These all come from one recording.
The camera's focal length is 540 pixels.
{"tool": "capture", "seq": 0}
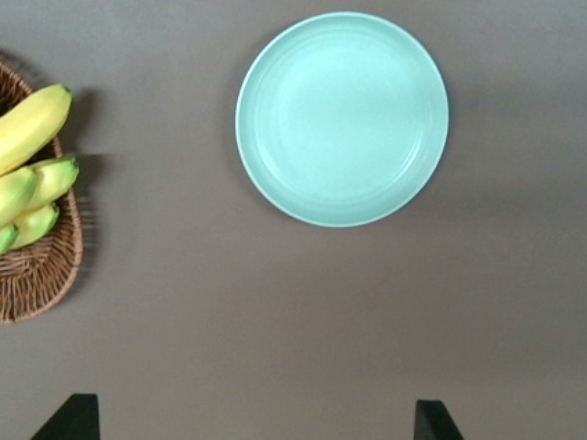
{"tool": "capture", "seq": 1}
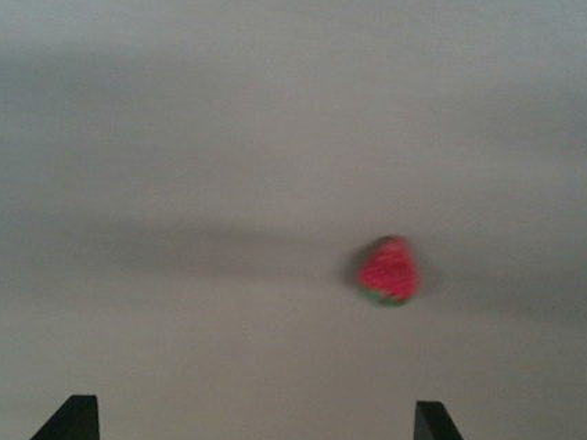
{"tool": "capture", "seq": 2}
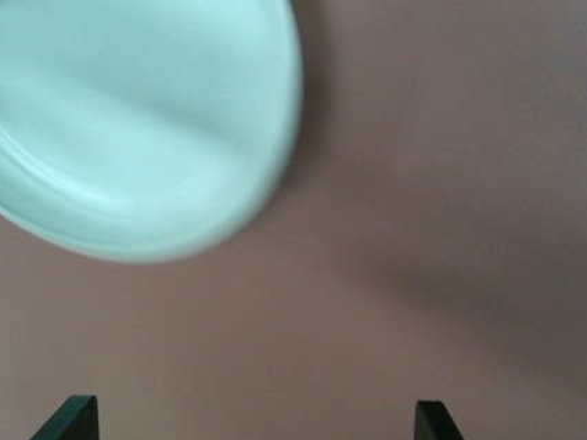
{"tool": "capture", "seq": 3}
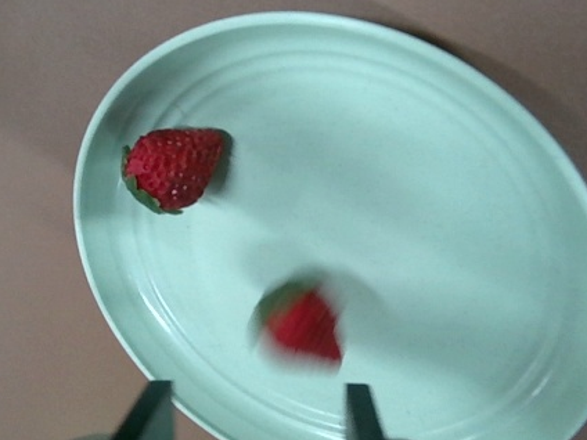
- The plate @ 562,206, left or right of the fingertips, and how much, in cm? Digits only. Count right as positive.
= +8.8
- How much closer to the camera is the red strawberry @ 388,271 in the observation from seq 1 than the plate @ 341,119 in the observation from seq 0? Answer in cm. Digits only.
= 23.0
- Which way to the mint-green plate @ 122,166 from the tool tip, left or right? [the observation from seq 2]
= left
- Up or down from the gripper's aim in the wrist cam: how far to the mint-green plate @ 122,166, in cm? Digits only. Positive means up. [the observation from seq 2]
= +8.3
